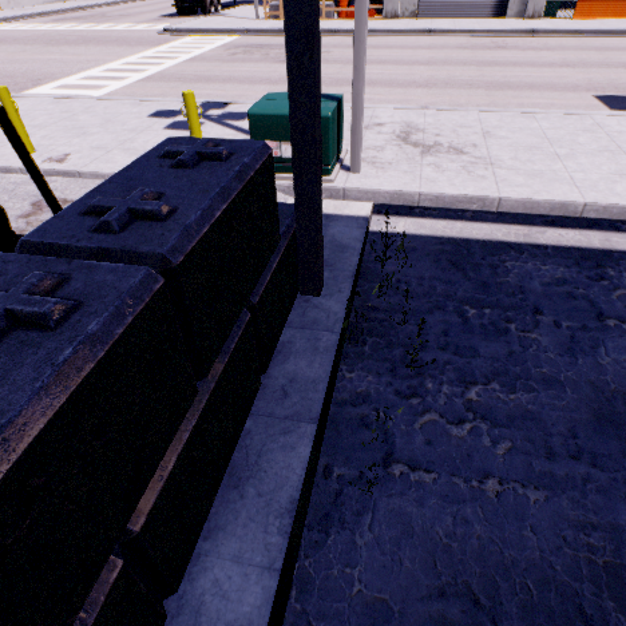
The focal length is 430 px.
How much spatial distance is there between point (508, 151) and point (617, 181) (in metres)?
1.99

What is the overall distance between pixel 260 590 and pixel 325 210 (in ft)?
18.6

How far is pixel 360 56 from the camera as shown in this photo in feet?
21.9

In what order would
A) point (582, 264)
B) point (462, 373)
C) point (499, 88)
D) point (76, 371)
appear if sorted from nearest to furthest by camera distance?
point (76, 371) < point (462, 373) < point (582, 264) < point (499, 88)

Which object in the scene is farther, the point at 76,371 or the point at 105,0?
the point at 105,0

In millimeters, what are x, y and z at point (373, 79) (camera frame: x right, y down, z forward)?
(2079, -7885, 15056)

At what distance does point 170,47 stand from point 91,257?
2382cm

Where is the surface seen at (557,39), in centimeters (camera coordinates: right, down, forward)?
(1164, -1295, 2109)

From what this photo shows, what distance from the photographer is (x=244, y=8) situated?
3488cm

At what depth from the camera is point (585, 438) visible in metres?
4.18

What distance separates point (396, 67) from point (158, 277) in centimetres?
1743

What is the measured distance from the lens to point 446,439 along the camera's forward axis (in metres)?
4.24

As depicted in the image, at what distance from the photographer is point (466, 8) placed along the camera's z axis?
26018 mm

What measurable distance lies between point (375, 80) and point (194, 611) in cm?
1586

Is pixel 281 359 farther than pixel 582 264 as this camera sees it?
No

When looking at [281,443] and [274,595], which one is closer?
[274,595]

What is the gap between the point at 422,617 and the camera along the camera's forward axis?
312 centimetres

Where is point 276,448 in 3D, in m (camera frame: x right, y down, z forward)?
(-0.31, 1.16, 3.58)

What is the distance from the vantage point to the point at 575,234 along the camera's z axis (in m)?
6.87

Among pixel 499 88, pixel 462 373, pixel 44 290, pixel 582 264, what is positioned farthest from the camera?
pixel 499 88

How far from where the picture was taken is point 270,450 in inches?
141

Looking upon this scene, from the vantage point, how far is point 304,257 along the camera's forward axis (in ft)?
16.3

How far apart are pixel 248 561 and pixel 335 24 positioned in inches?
1134
